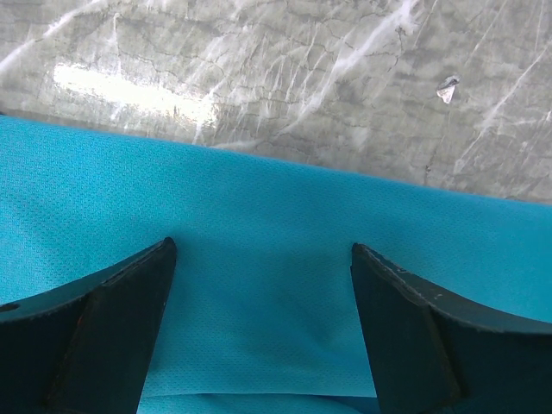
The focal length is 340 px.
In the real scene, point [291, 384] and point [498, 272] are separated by 11.5 cm, point to point.
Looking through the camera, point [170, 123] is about 14.4 cm away.
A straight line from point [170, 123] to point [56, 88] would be 4.6 cm long.
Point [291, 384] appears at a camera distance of 15.5 cm.
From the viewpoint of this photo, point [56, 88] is 13.5 cm away.
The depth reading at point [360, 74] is 15.1 cm.
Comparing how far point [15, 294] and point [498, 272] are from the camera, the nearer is point [15, 294].
